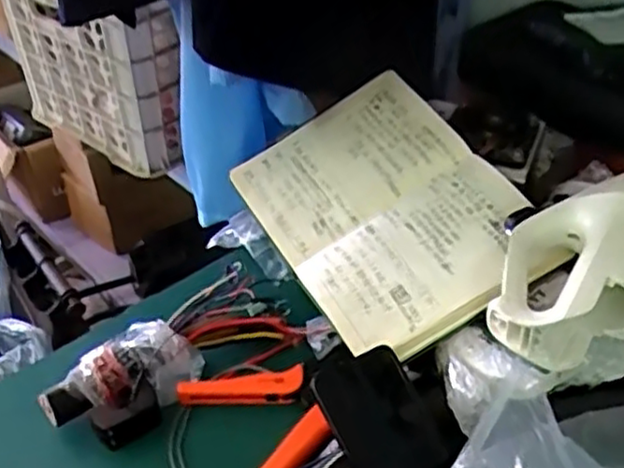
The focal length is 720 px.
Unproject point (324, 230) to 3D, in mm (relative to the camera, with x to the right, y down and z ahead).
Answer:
(12, -3, 710)

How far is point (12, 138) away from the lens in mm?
1938

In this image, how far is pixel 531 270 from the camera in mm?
605

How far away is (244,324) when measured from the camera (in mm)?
664

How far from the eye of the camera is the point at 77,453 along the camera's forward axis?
0.595 meters

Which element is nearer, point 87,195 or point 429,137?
point 429,137

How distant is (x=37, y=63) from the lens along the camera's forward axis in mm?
1120

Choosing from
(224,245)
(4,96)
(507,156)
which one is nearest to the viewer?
(507,156)

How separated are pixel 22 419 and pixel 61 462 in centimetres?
5.5

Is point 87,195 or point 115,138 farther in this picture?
point 87,195

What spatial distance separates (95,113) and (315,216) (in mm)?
532

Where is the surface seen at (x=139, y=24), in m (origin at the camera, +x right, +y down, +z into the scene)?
(-0.222, -0.270, 0.914)

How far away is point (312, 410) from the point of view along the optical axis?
23.76 inches

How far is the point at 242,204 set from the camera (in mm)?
811

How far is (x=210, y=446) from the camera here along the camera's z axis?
0.631 meters

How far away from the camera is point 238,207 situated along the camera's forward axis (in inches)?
32.17

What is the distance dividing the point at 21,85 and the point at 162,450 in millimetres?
1568

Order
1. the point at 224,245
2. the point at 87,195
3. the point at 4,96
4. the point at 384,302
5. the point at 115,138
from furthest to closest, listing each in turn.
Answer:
the point at 4,96 → the point at 87,195 → the point at 115,138 → the point at 224,245 → the point at 384,302

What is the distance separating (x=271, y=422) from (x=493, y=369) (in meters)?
0.199

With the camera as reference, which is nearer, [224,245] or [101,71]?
[224,245]

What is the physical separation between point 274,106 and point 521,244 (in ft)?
0.978

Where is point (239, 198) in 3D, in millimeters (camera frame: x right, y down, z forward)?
(-83, -40, 812)

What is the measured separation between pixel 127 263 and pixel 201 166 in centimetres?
104.9
